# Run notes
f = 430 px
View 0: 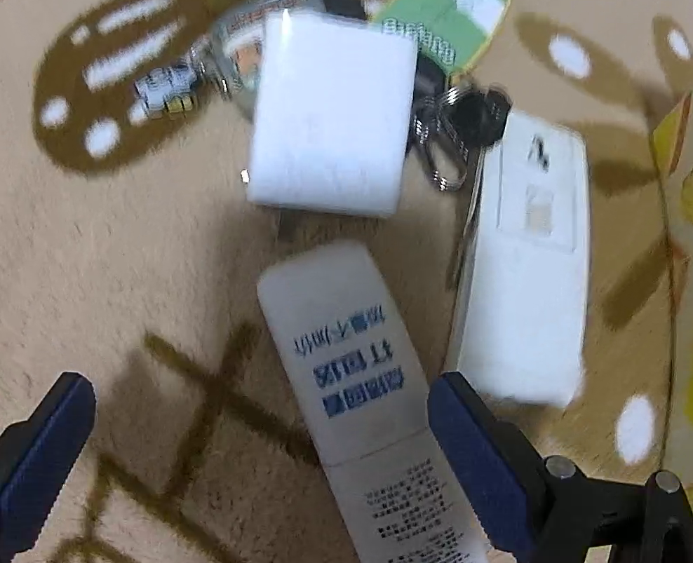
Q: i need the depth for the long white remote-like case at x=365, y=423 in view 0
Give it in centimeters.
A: 12.5cm, roughly.
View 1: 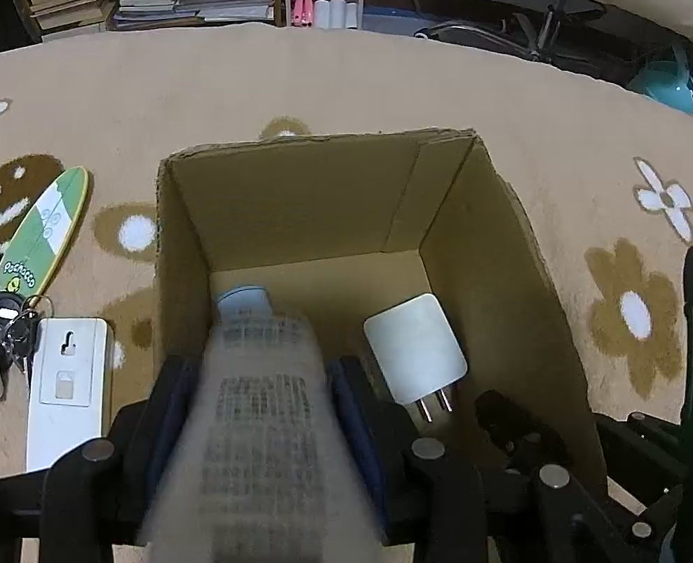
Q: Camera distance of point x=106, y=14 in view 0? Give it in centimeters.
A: Point x=106, y=14 in view 0 sits about 17.9cm away.
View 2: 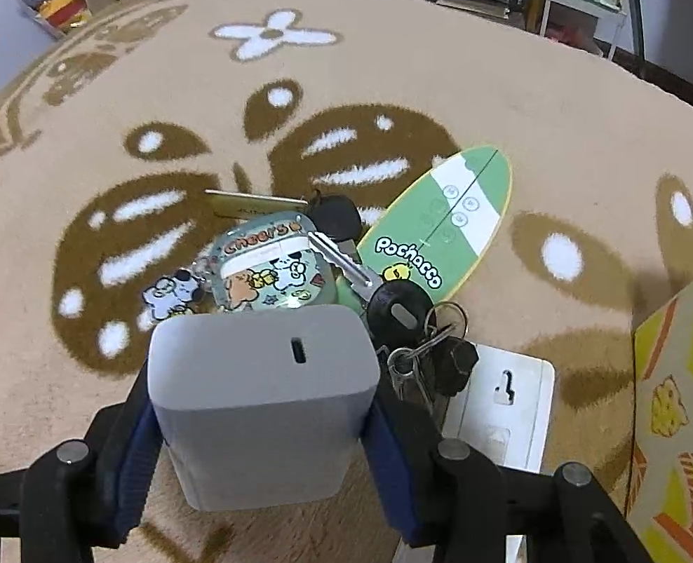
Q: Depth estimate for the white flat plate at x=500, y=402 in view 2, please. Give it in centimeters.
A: It's 17.1cm away.
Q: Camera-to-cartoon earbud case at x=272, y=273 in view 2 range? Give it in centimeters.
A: It's 18.7cm away.
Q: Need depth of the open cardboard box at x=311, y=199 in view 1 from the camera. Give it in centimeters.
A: Depth: 20.9cm.
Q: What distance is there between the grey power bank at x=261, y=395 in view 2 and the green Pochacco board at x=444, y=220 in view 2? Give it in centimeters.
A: roughly 15.8cm
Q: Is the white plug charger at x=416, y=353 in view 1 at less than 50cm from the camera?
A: yes
